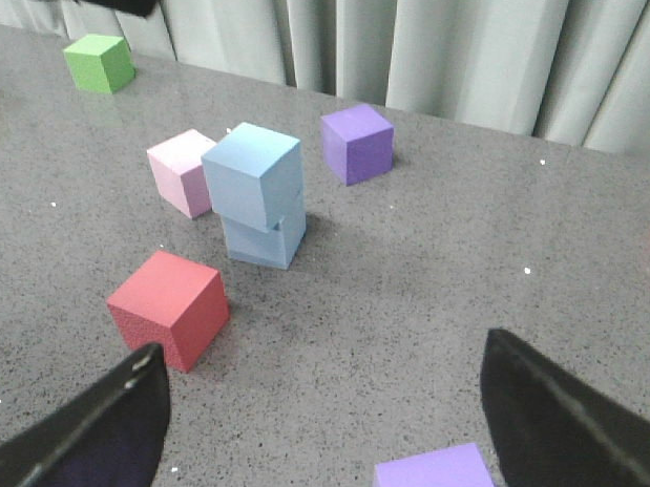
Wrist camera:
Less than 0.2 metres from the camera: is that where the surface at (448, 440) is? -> no
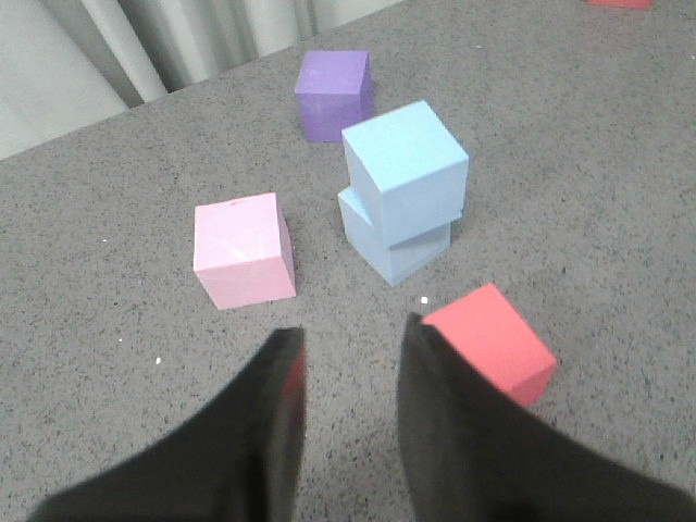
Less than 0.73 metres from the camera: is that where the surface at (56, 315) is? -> yes
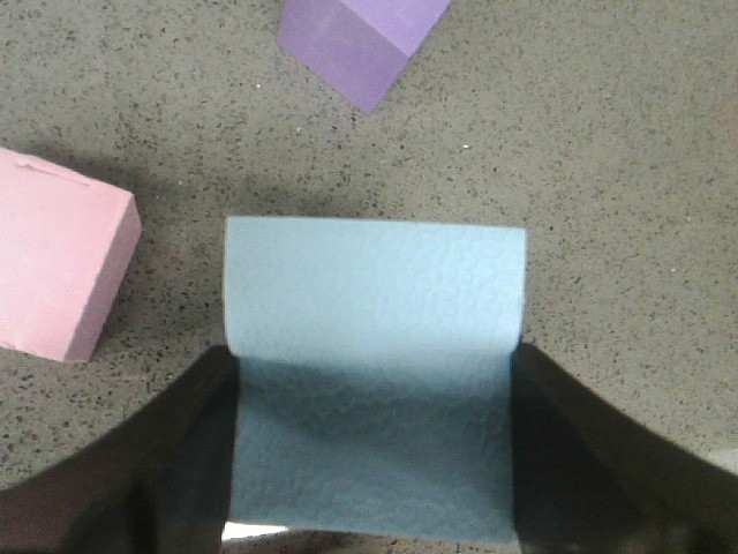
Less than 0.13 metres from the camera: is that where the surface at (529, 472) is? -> yes
